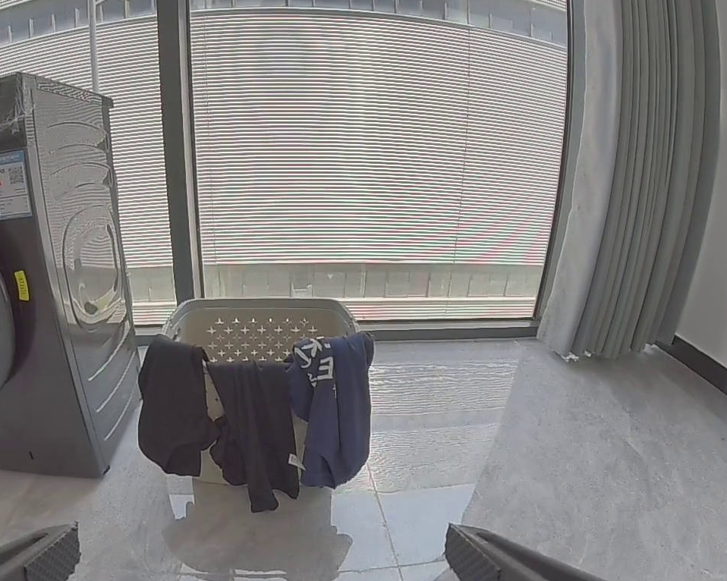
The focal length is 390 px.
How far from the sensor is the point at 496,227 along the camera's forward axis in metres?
1.62

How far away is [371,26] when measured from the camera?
4.113 ft

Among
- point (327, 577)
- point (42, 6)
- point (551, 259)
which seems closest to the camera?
point (327, 577)

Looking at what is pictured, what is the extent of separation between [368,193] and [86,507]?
1.30 metres

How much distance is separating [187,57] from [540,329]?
1634 mm

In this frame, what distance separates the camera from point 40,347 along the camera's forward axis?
21.71 inches

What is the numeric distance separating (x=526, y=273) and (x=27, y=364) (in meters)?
1.78

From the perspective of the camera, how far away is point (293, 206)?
4.561 ft

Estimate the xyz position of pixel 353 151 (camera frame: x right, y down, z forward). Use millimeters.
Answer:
(-22, -488, 1381)

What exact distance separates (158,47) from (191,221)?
21.99 inches

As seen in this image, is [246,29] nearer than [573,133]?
Yes

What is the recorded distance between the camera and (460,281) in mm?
1659

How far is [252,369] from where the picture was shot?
652 mm

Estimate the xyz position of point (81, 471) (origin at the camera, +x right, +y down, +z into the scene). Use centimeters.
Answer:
(-59.9, 39.8, 65.7)

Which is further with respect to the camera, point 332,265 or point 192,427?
point 332,265

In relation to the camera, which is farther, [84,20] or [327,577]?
[84,20]

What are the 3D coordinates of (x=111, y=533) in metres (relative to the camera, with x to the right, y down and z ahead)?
(-0.463, 0.475, 0.568)

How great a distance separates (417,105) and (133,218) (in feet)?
3.55

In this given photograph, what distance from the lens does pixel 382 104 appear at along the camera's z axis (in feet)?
4.44

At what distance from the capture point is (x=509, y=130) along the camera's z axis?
4.925ft

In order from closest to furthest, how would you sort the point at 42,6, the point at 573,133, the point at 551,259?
the point at 42,6, the point at 573,133, the point at 551,259

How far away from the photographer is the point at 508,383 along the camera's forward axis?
1331 mm

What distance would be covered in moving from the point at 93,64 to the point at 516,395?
5.713 feet
